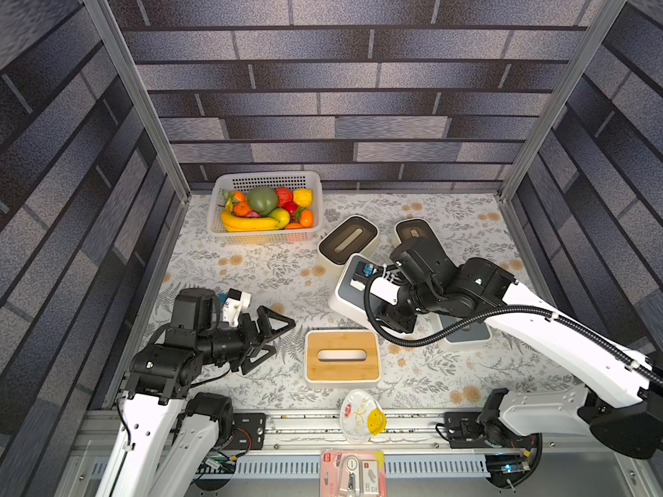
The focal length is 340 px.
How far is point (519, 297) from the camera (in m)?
0.466
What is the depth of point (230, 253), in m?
1.069
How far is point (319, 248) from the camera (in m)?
0.997
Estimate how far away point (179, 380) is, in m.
0.470
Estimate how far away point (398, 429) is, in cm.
77.3
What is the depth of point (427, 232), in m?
1.051
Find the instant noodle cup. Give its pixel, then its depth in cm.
(362, 419), 69.1 cm
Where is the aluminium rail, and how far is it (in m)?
(405, 424), 0.781 m
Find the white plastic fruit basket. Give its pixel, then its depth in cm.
(246, 206), 110.0 cm
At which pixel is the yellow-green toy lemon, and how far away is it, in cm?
(281, 214), 106.1 cm
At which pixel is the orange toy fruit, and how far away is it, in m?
(306, 217), 1.085 m
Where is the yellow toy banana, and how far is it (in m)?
(232, 223), 1.020 m
